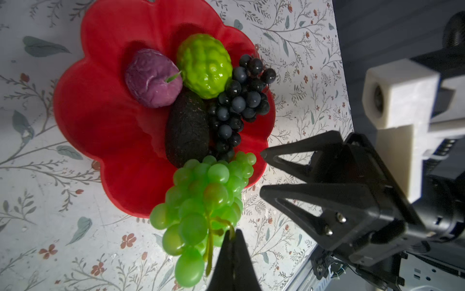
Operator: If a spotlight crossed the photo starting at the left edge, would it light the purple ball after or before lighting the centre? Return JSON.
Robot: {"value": "before"}
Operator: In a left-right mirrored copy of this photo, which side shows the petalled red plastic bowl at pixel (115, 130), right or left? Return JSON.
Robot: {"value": "right"}
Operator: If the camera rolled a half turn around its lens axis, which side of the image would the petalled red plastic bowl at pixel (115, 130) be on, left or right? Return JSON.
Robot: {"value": "right"}
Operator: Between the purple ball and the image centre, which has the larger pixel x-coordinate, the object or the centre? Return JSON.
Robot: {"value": "the centre"}
